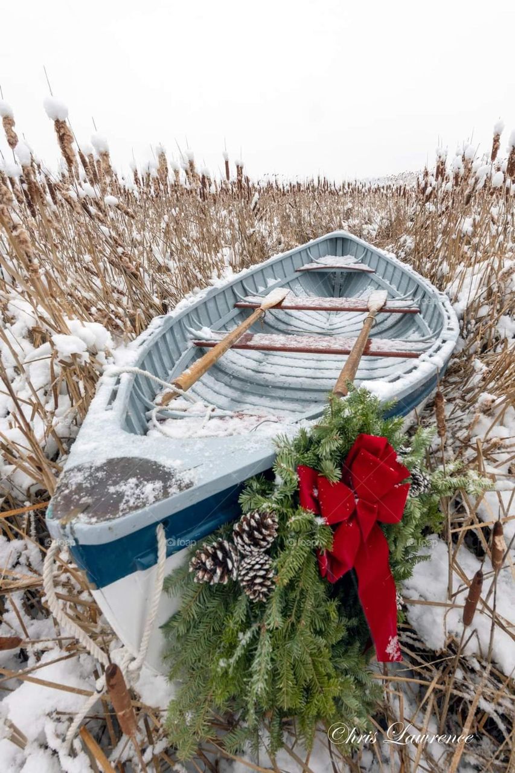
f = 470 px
**Question:** Compute the depth of the red velvet bow in camera coordinates. A rough figure will do. Spell it out.
**Answer:** Eighty-three centimetres

**Question:** depth from camera for the spot at (316, 648)
A rough figure will do. Spell it out.
**Answer:** Eighty-three centimetres

**Question:** If I'm looking through this camera, how far away is the christmas wreath? A rough figure will do. Spell it out.
**Answer:** Eighty-three centimetres

**Question:** Give me the depth of the pine cone at (215, 563). A rough figure will do. Spell it out.
**Answer:** Eighty-three centimetres

**Question:** please estimate depth for the spot at (157, 551)
A rough figure will do. Spell it out.
**Answer:** Eighty-one centimetres

**Question:** What's the camera's distance to the spot at (338, 531)? A rough figure will do. Spell it out.
**Answer:** Eighty-three centimetres

**Question:** depth of the spot at (281, 626)
A rough figure will do. Spell it out.
**Answer:** Seventy-nine centimetres

